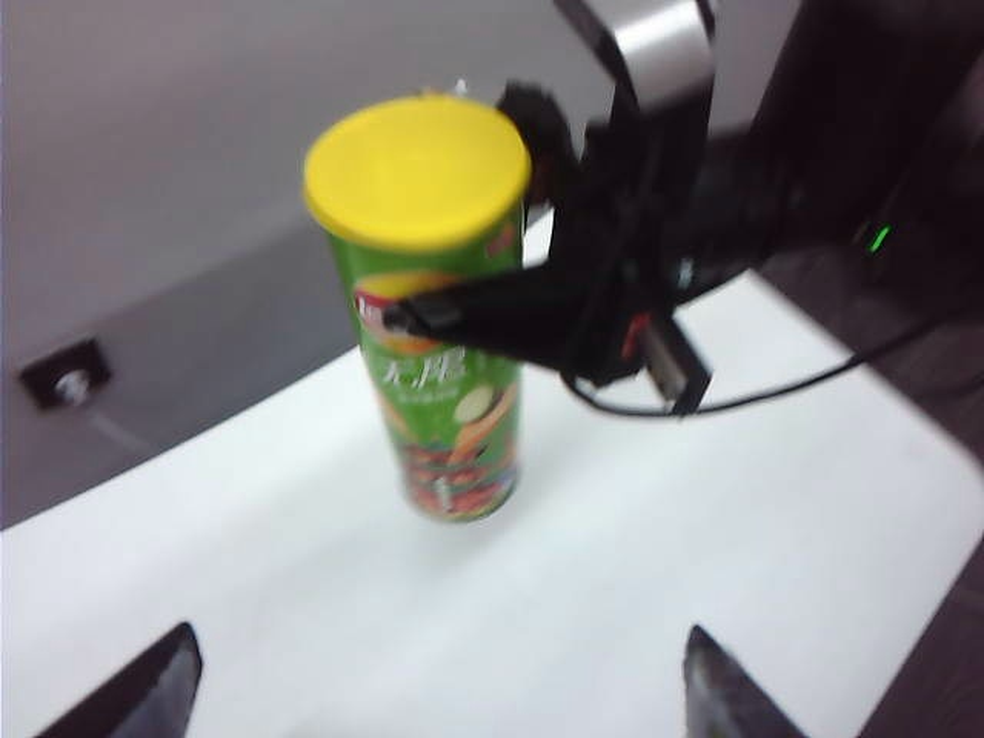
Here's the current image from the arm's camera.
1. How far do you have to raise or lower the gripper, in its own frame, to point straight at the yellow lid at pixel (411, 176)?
2.6 cm up
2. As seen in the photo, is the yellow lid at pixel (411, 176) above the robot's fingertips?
yes
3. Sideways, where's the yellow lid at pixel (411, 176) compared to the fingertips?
2.2 cm left
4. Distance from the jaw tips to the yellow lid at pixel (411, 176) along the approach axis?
15.9 cm
